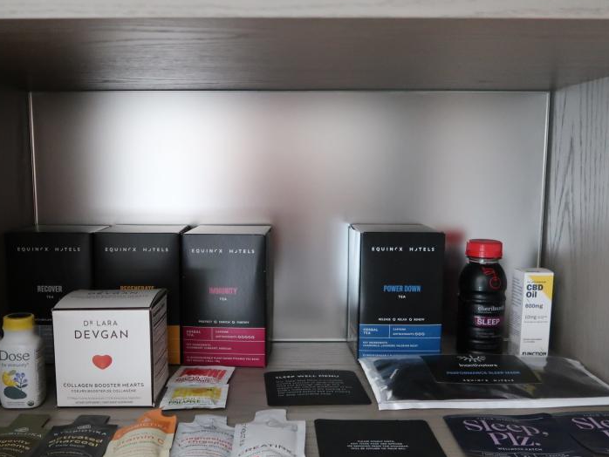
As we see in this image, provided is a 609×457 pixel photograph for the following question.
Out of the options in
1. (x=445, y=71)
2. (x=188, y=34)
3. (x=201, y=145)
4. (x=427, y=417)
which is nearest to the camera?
(x=188, y=34)

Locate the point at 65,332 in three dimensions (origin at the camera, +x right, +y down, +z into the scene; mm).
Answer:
(-277, 121, 655)

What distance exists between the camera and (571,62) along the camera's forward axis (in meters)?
0.71

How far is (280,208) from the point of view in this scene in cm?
97

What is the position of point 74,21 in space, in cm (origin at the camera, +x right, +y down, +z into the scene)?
(-20, -18, 49)

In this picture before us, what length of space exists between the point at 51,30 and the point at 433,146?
63 centimetres

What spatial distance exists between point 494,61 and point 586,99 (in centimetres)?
21

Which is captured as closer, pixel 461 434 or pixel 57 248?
pixel 461 434

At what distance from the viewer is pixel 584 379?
76cm

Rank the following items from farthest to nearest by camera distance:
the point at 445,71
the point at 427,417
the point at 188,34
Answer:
the point at 445,71
the point at 427,417
the point at 188,34

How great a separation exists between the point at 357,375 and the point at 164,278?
0.99 ft

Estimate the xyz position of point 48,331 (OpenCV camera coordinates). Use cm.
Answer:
(-36, 15, 80)

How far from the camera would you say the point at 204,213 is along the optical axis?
0.96m

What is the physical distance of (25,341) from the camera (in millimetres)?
658

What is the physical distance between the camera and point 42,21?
49cm

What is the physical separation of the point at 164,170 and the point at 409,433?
0.57 metres

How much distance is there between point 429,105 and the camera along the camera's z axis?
975 millimetres

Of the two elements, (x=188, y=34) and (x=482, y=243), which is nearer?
(x=188, y=34)

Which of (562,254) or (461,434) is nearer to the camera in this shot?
(461,434)

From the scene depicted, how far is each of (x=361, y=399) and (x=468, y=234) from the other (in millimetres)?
404

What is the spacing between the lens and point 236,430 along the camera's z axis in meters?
0.61

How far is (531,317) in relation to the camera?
2.80 feet

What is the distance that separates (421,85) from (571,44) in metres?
0.34
